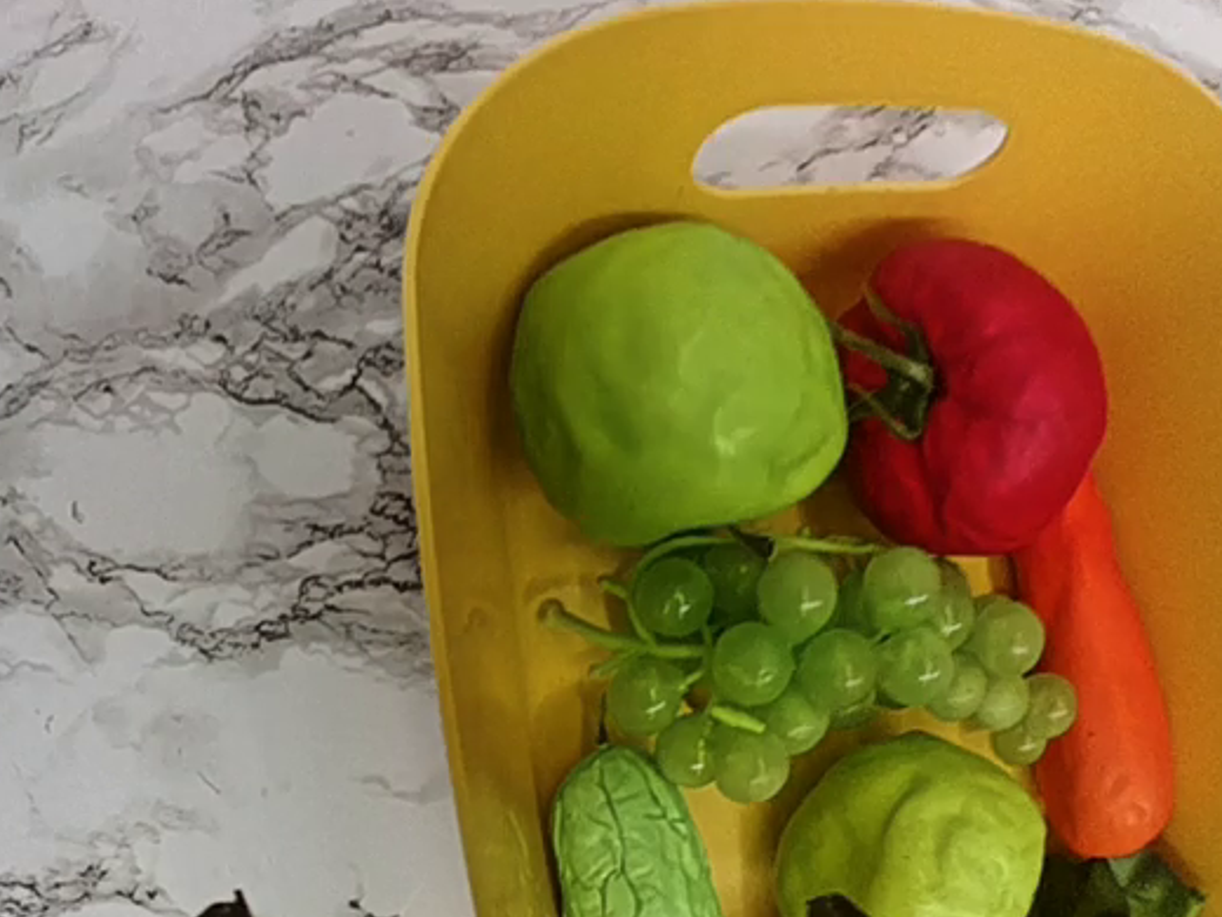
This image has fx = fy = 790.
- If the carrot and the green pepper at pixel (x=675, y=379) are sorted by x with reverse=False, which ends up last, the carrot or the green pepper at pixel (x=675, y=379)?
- the carrot
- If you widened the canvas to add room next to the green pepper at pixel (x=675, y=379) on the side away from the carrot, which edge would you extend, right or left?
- left
